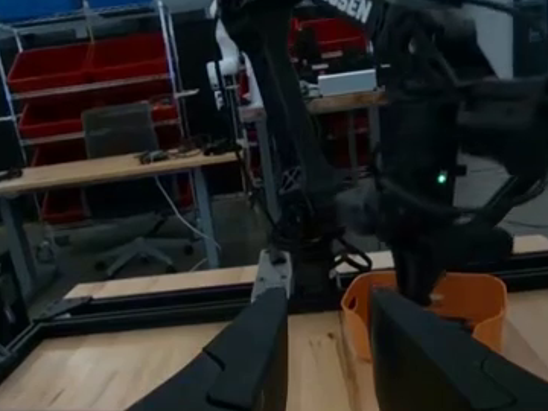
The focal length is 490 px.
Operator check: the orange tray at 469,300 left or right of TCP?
Right, that's it.
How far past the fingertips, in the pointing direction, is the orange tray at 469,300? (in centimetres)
That'd be 34.2 centimetres.
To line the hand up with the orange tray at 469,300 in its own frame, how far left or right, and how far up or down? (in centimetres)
Move 18.0 centimetres right and 18.6 centimetres down.
